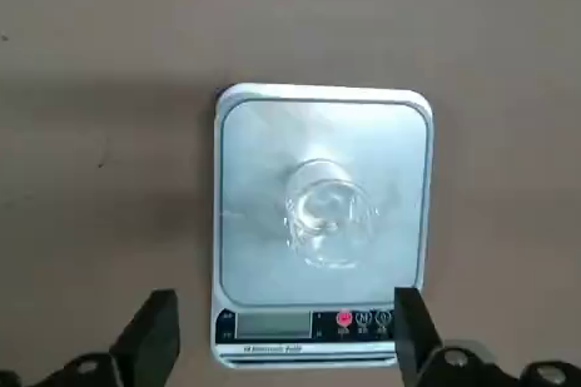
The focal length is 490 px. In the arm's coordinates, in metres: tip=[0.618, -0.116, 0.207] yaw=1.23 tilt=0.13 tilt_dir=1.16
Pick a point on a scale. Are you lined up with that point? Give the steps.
Scale: at (323, 165)
Where the gripper would land: (272, 184)
Offset right in the picture ≈ 0.033 m
Offset up in the picture ≈ 0.012 m
Picture right, in the arm's axes = (cos(yaw), sin(yaw)) = (cos(1.23), sin(1.23)) = (0.334, 0.942)
Picture up, in the arm's axes = (-sin(yaw), cos(yaw)) = (-0.942, 0.334)
Move = offset right * picture right + offset up * picture up = 0.033 * (0.334, 0.942) + 0.012 * (-0.942, 0.334) = (0.000, 0.035) m
New position = tip + move = (0.618, -0.116) + (0.000, 0.035) = (0.618, -0.081) m
Length of the move = sqrt(0.000^2 + 0.035^2) = 0.035 m
Lined up (within 0.02 m)? 0.035 >= 0.02, so no
